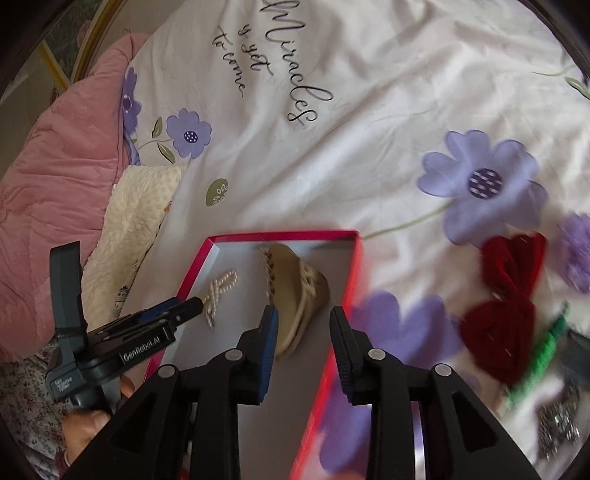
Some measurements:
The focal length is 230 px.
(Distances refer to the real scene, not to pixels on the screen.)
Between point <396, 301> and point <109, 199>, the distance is 28.0 in.
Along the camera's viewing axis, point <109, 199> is 18.2 in out.
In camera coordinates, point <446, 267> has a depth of 7.0 in.
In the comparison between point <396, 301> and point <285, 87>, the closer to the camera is point <396, 301>.
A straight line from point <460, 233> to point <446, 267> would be 1.6 in long.
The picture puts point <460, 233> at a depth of 7.2 in.
